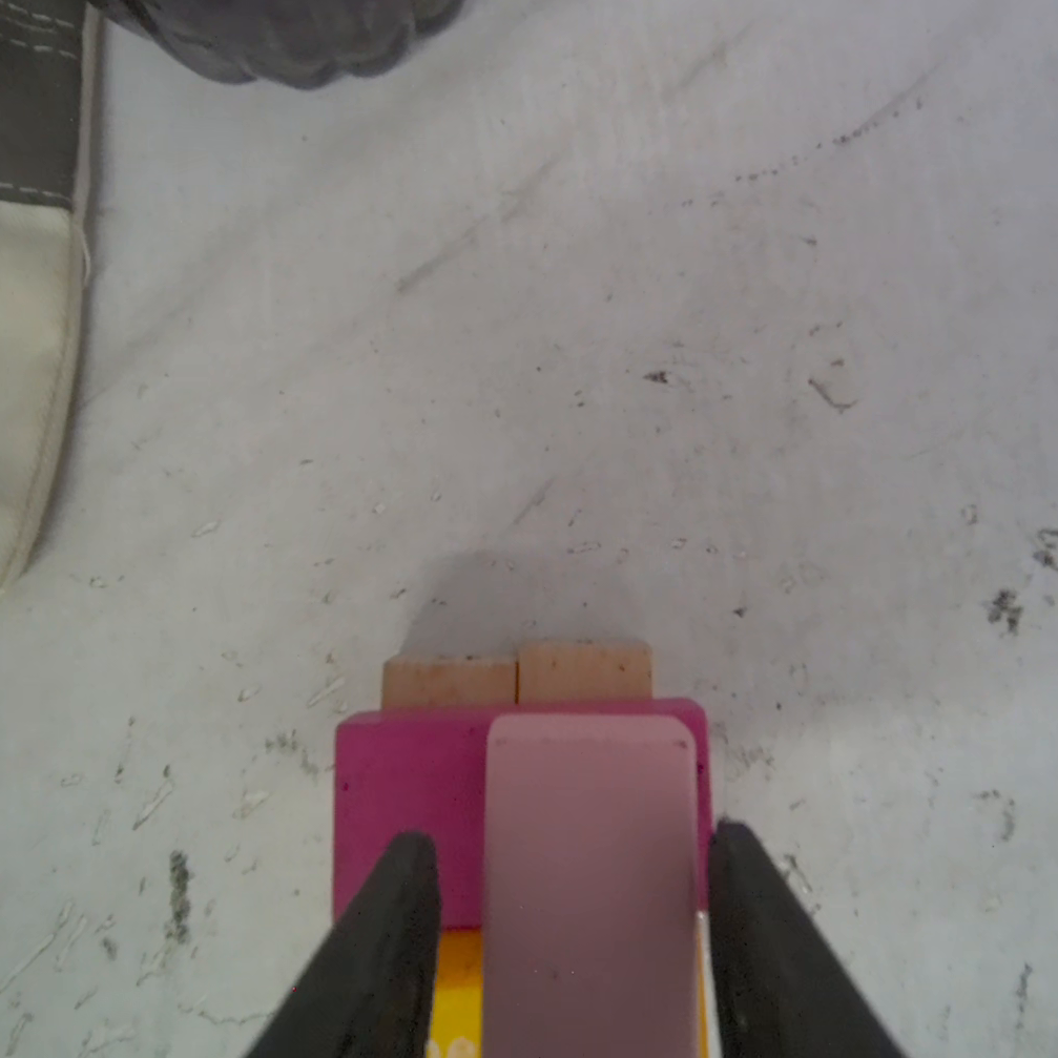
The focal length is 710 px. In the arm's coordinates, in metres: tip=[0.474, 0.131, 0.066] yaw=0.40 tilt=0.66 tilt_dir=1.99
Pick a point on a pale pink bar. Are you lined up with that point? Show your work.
Pale pink bar: pixel (588, 1023)
Spot straight below the gripper: (561, 777)
Error right in the image: about 0.004 m
Error up in the image: about -0.020 m
Image right, in the arm's axes = (cos(yaw), sin(yaw)) = (cos(0.40), sin(0.40)) = (0.921, 0.389)
Image up, in the arm's axes = (-sin(yaw), cos(yaw)) = (-0.389, 0.921)
Move = error right * image right + error up * image up = 0.004 * (0.921, 0.389) + (-0.020) * (-0.389, 0.921) = (0.011, -0.017) m
New position = tip + move = (0.474, 0.131) + (0.011, -0.017) = (0.485, 0.114) m
Distance to move = sqrt(0.011^2 + (-0.017)^2) = 0.02025 m
Lined up (within 0.02 m)? 0.02025 >= 0.02, so no
